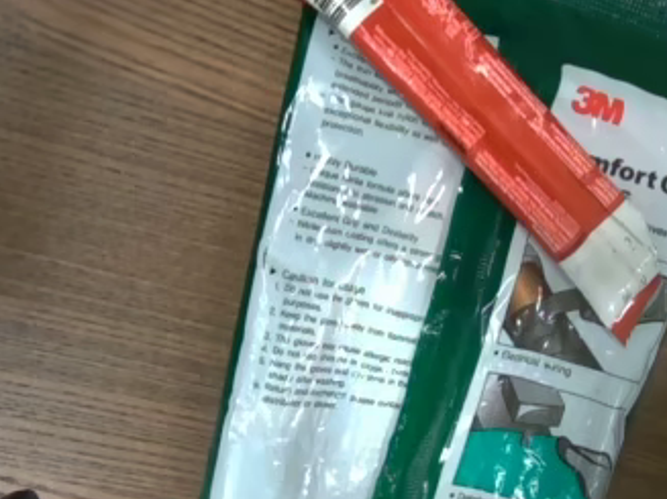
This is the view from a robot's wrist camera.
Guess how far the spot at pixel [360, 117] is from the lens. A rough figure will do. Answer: 187mm
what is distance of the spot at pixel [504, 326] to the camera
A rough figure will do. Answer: 193mm
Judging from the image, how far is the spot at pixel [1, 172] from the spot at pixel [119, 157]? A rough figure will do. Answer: 31mm
